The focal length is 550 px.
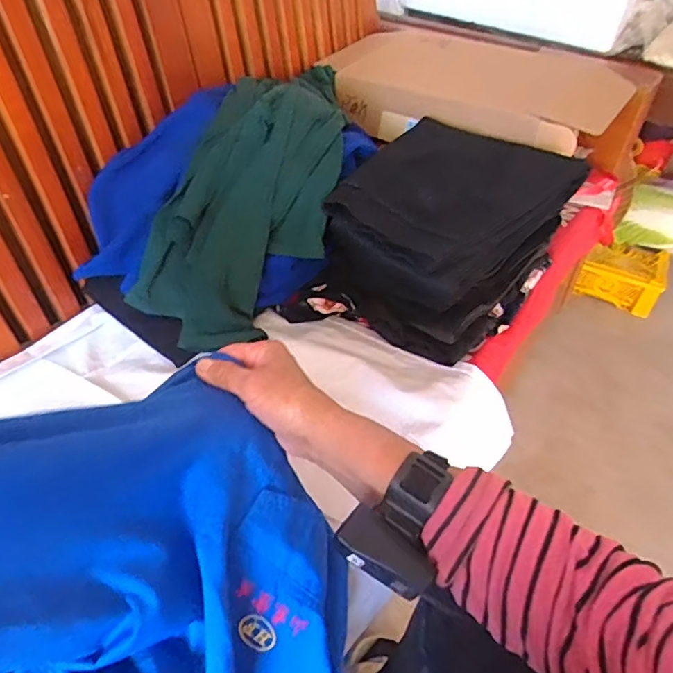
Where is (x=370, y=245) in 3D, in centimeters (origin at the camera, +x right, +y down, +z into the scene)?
(4.1, -10.8, 65.6)

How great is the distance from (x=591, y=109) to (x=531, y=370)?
47.6cm

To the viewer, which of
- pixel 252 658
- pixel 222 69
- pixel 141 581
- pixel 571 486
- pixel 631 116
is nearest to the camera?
pixel 141 581

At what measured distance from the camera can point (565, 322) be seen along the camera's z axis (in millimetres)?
1213

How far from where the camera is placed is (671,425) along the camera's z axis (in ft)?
3.614

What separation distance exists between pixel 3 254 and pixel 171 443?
1.305 ft

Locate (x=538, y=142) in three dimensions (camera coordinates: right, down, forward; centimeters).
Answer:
(29.0, -27.9, 79.9)

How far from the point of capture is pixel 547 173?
0.730 metres

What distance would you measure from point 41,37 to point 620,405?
112.3 centimetres

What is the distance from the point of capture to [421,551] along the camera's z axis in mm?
382

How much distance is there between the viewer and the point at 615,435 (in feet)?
3.502

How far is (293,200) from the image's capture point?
663 mm

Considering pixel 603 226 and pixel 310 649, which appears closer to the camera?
pixel 310 649

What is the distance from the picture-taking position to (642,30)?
1.223m

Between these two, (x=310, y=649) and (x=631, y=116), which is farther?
(x=631, y=116)

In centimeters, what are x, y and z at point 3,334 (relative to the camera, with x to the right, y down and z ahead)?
(-40.4, -0.2, 67.4)

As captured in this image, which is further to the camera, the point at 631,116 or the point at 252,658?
the point at 631,116

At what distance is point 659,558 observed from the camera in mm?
1002

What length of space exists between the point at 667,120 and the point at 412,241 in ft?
4.055

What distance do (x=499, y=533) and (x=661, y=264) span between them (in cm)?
122.8

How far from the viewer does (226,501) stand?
409 millimetres

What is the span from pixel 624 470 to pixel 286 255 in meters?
0.776

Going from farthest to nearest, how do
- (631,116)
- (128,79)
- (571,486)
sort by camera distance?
(571,486), (631,116), (128,79)
